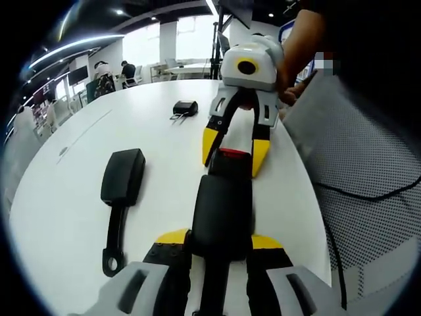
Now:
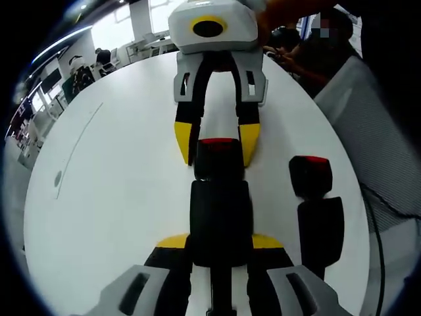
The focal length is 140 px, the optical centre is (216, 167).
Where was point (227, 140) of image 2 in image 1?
moved
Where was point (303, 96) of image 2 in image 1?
hidden
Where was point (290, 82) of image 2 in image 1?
hidden
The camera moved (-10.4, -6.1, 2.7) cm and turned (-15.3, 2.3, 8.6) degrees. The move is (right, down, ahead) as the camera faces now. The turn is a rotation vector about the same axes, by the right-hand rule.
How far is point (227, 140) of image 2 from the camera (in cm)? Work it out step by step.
In image 1: it moved, so can't triangulate
Depth by eye ≈ 14.2 cm
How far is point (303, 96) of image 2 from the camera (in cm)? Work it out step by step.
In image 1: hidden, so can't triangulate
Depth by eye ≈ 25.0 cm
